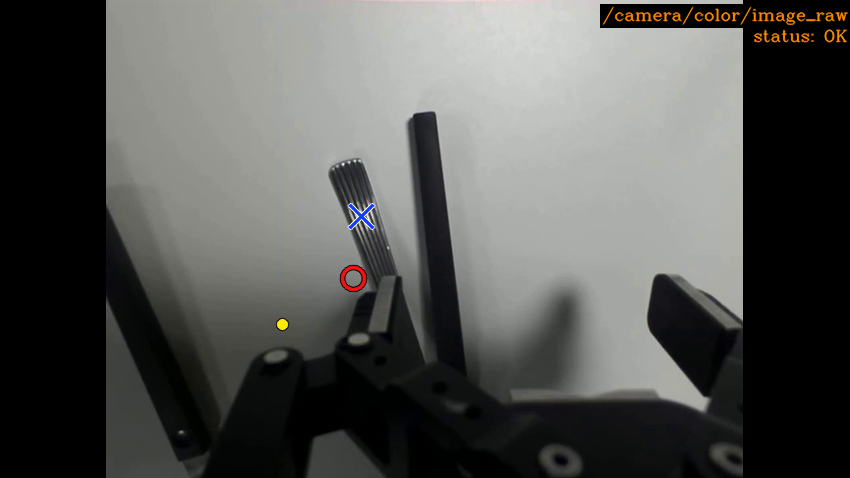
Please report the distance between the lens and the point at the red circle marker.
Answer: Roughly 0.201 m.
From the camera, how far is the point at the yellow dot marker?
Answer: Roughly 0.202 m.
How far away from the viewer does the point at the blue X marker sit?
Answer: Roughly 0.196 m.
